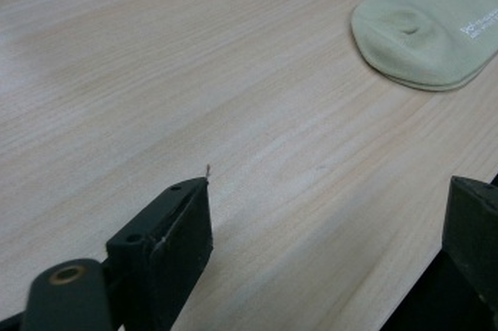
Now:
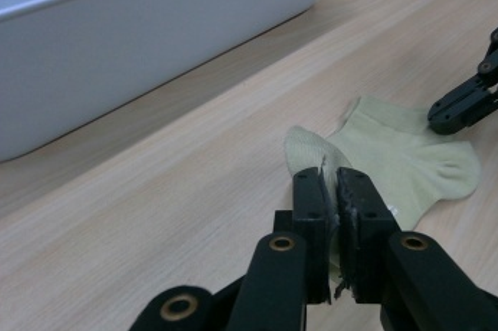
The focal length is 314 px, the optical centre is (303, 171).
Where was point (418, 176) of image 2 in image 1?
[442, 23]
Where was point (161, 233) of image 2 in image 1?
[171, 35]
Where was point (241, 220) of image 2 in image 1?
[256, 35]
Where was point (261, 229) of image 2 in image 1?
[277, 44]
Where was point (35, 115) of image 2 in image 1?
out of view
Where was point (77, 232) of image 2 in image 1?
[79, 23]
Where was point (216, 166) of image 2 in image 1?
out of view
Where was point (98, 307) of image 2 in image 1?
[104, 86]
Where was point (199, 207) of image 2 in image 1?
[211, 19]
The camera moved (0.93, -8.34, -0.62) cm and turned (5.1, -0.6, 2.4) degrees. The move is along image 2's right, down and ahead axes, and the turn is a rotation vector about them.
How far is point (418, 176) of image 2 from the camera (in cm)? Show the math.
Match in image 1: (442, 23)
Lens distortion: small
With the camera's turn undone = (442, 23) rotated by (-5.1, 0.6, -2.4) degrees = (435, 50)
Shift in y = 50 - 176 = -126 px
Pixels from centre = 50 - 171 = -121 px
Depth = (focal length * move down - pixels from centre * move ahead) / shift = (314 * (-8.34) - (-121) * (-0.62)) / (-126) = (-2618.76 - 75.02) / (-126) = -2693.78 / (-126) = 21.4 cm
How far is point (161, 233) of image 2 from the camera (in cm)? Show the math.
Match in image 1: (171, 35)
Lens distortion: small
With the camera's turn undone = (171, 35) rotated by (-5.1, 0.6, -2.4) degrees = (174, 73)
Shift in y = 73 - 233 = -160 px
Pixels from centre = 73 - 171 = -98 px
Depth = (focal length * move down - pixels from centre * move ahead) / shift = (314 * (-8.34) - (-98) * (-0.62)) / (-160) = (-2618.76 - 60.76) / (-160) = -2679.52 / (-160) = 16.7 cm
